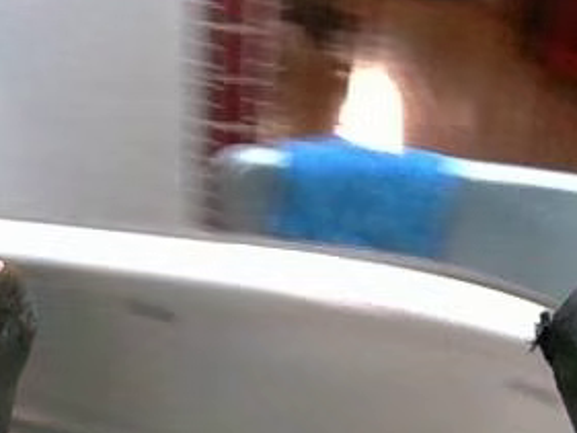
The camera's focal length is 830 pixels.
[request] What's the camera's distance to the white chair at [202, 353]?
(A) 31 centimeters
(B) 17 centimeters
[reply] (A)
[request] If I'm looking through this camera, how far away is the surface at [276, 269]?
(A) 28 centimeters
(B) 56 centimeters
[reply] (A)
[request] How distant is the white chair at [202, 353] from the surface at [399, 171]?
(A) 20 centimeters
(B) 39 centimeters
[reply] (B)
[request] Report the depth value at the surface at [444, 208].
(A) 67 centimeters
(B) 267 centimeters
(C) 134 centimeters
[reply] (A)
[request] So is the surface at [405, 222] further from the camera than 30 centimeters, would you say?
(A) No
(B) Yes
[reply] (B)
[request] Is the surface at [372, 171] less than 40 centimeters away from where the picture was taken?
(A) Yes
(B) No
[reply] (B)
